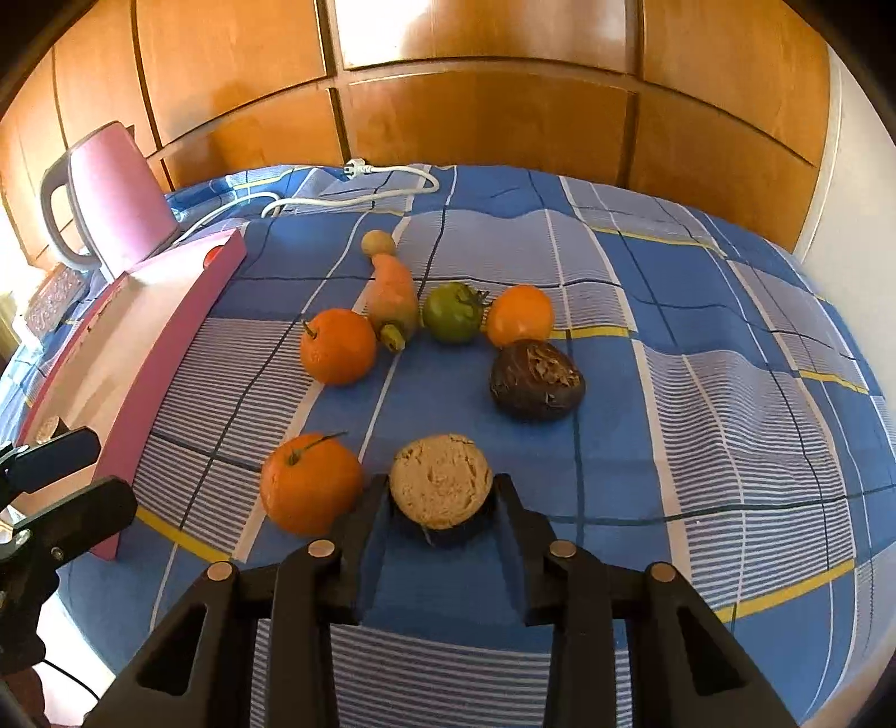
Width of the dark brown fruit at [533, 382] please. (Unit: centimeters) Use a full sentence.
The dark brown fruit at [533, 382] has a width of 4.2 centimetres.
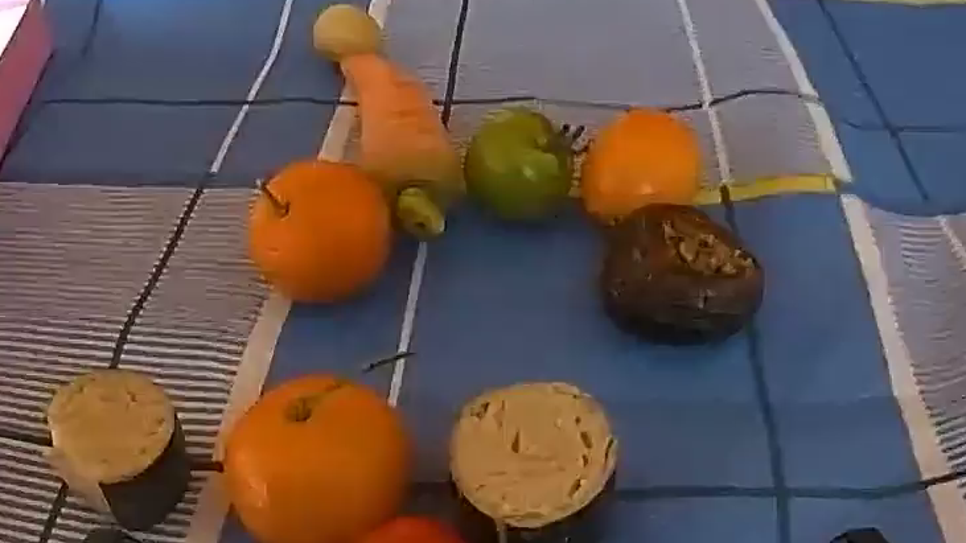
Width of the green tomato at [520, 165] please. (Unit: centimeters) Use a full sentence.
The green tomato at [520, 165] has a width of 3.1 centimetres.
